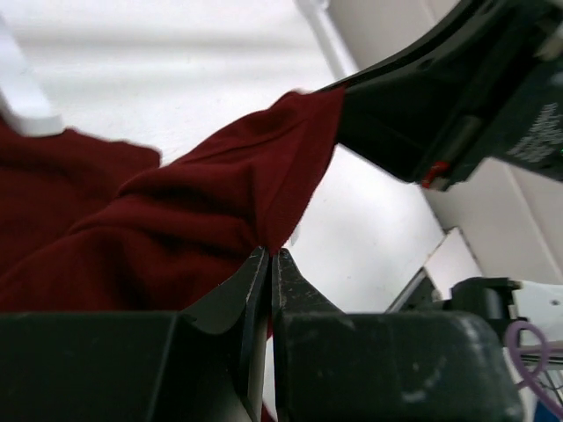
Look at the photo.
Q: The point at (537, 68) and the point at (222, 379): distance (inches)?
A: roughly 6.8 inches
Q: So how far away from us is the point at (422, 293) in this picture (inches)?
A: roughly 21.8 inches
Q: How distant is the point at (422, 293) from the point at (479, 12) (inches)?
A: roughly 18.6 inches
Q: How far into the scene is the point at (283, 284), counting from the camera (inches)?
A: roughly 3.9 inches
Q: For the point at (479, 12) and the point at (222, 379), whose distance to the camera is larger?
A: the point at (479, 12)
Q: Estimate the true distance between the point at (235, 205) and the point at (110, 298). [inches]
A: roughly 3.0 inches
